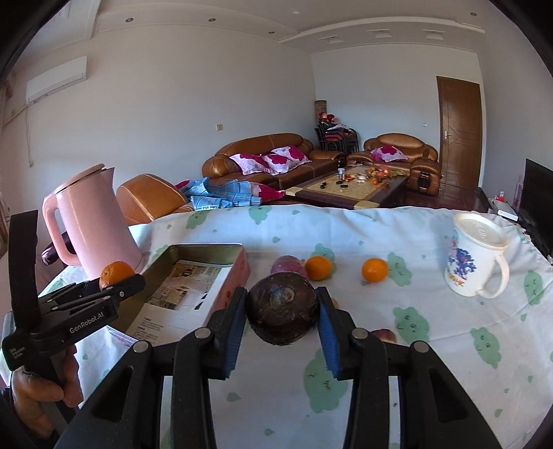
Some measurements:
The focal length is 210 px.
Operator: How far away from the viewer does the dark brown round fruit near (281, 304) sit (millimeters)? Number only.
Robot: 99
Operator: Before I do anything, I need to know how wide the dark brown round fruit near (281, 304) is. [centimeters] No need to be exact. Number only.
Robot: 4
